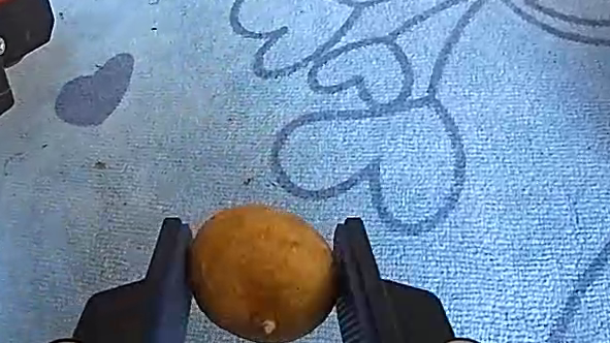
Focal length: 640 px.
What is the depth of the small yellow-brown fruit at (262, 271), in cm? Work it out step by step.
True size: about 2.4 cm
Edge pixels: (262, 206), (262, 342)
Size in the image = 342 - 206 = 136 px
Distance = focal length * true size / size in the image = 640 * 2.4 / 136 = 11.3 cm
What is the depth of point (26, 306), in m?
0.181
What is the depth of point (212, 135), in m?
0.214
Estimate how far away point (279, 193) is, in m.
0.192
